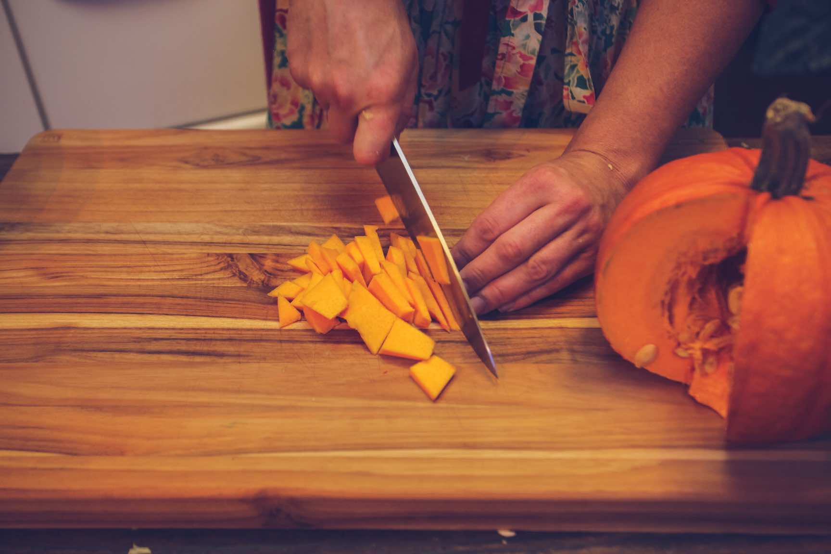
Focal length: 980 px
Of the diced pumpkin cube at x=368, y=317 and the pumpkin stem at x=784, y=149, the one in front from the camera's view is the pumpkin stem.
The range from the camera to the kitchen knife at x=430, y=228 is 68.3 cm.
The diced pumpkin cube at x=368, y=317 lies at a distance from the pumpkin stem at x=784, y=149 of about 27.9 cm.
